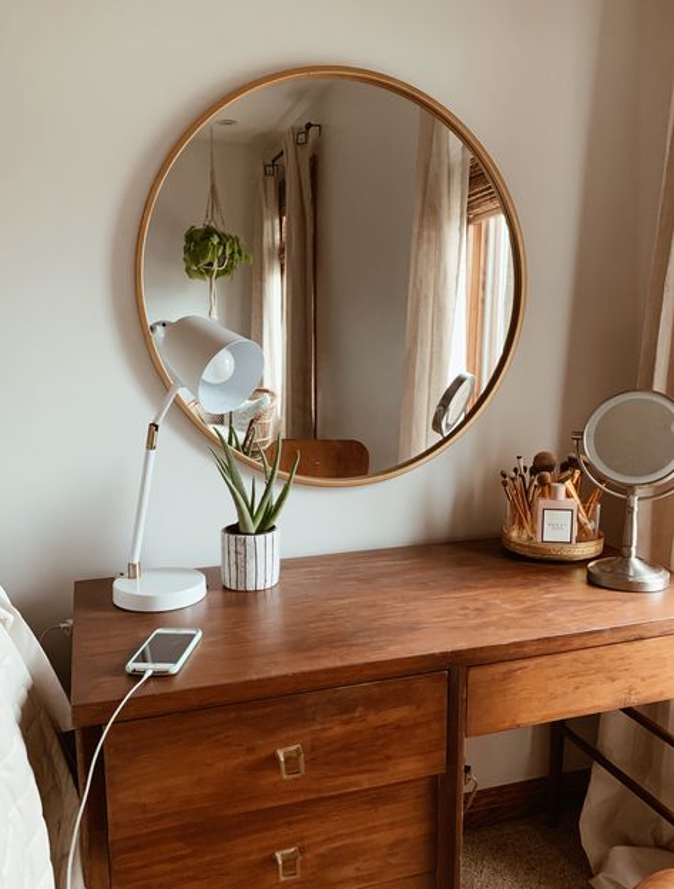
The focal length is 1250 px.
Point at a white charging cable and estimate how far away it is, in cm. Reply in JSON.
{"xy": [91, 772], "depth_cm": 156.9}
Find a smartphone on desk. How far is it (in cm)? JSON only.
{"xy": [164, 651], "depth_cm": 166.2}
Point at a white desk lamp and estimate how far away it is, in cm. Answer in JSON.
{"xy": [215, 391], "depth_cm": 181.0}
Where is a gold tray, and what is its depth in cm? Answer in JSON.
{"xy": [553, 549], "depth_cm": 205.1}
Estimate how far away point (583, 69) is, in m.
2.166
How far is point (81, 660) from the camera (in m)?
1.664
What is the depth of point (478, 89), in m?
2.103
